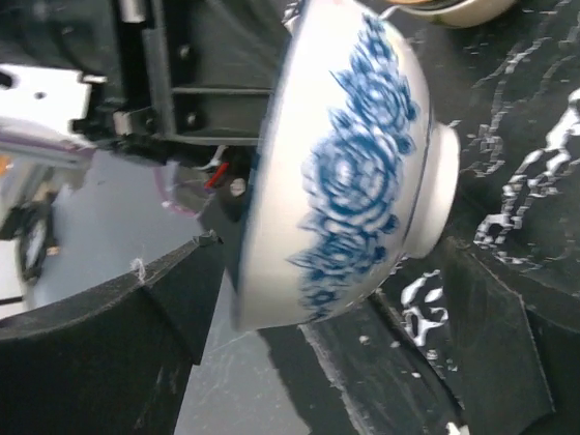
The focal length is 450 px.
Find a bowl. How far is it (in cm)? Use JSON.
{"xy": [354, 171], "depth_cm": 11.0}
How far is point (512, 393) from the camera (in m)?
0.086
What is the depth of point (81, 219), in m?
0.722
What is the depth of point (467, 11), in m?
0.292
